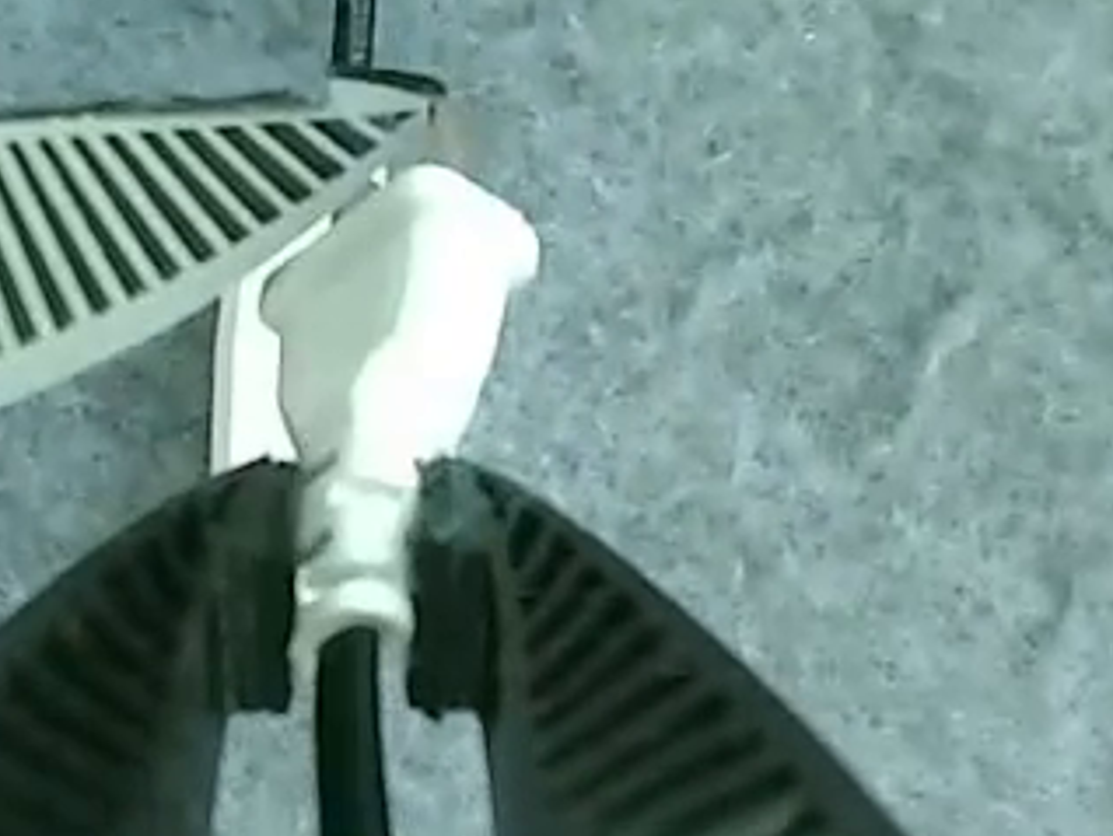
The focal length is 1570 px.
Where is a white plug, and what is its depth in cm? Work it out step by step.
Pixel: (442, 253)
Opposite edges: (295, 584), (440, 165)
Apparent size = sqrt((440 - 295)^2 + (584 - 165)^2) = 443 px
Physical size: about 3.6 cm
Distance = focal length * physical size / apparent size = 1570 * 3.6 / 443 = 12.8 cm
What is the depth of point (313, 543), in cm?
11.6
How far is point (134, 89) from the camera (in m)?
0.207
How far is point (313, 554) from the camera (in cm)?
11.5
